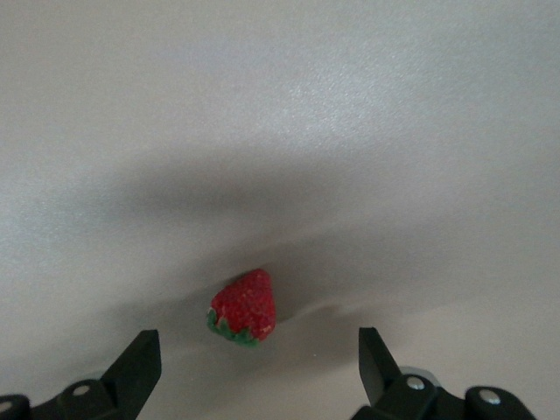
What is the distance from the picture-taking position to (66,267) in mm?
172

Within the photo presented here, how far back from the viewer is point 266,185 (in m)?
0.165

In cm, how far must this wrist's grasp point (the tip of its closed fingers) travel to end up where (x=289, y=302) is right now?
2.3

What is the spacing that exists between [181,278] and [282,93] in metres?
0.104

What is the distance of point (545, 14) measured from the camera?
0.151m

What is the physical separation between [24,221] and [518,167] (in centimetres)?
24.5

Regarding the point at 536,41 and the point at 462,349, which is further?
the point at 462,349

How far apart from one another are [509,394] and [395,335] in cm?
8.5

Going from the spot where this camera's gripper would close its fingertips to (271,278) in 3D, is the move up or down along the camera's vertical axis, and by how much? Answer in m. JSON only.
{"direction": "up", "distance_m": 0.025}

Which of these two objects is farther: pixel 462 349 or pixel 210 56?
pixel 462 349

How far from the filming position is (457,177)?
16.4 cm

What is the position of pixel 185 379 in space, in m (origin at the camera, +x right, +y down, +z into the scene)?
(-0.053, 0.092, 0.184)

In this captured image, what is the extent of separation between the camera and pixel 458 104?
6.22 inches

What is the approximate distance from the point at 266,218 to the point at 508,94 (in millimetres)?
129

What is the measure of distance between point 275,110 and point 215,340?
12.3 cm

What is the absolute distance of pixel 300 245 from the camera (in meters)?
0.171

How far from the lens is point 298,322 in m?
0.179

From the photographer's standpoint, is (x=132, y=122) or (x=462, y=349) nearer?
(x=132, y=122)

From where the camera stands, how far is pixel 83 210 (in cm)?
16.7

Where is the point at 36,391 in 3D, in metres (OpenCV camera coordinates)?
(-0.134, 0.098, 0.183)

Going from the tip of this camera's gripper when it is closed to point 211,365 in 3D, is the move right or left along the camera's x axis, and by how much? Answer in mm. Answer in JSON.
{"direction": "left", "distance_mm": 28}

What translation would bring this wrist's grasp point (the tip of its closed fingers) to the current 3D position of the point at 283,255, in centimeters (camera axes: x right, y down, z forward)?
(1.1, -3.8, 0.8)

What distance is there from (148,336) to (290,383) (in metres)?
0.085

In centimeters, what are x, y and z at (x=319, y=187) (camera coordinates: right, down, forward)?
(1.8, -1.1, 16.5)

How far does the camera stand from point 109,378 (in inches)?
4.47
